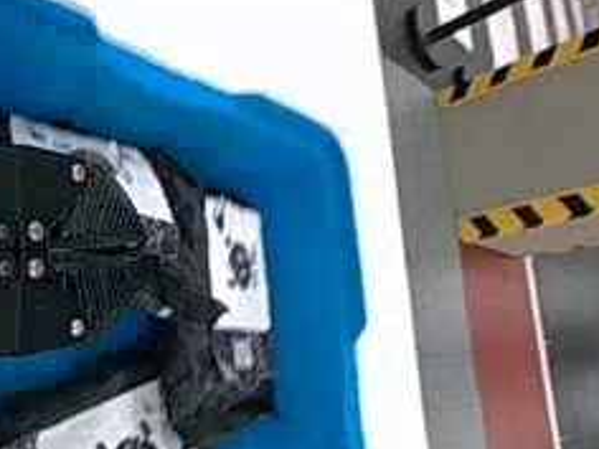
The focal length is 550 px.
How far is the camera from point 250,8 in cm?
42.2

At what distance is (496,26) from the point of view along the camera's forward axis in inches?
144.72

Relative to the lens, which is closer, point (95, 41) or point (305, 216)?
point (95, 41)

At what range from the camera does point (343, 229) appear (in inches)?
12.46

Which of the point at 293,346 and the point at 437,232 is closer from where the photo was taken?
the point at 293,346

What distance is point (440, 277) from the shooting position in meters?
2.189

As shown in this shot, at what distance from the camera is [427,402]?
6.234ft

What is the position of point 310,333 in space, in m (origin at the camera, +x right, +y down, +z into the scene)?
(0.007, 0.062, 0.310)

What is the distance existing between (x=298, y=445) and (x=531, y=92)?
2.291m

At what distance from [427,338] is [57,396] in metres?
1.896

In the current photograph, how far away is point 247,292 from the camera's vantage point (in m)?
0.298

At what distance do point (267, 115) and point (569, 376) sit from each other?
3495 mm

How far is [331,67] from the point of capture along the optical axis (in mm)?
484

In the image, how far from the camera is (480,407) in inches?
91.49

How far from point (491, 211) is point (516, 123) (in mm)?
385

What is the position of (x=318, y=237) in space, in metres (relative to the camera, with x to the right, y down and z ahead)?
(0.011, 0.008, 0.318)

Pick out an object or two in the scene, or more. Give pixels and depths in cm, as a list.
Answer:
- black packet (186, 211): 27.6 cm

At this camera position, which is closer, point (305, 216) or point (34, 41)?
point (34, 41)
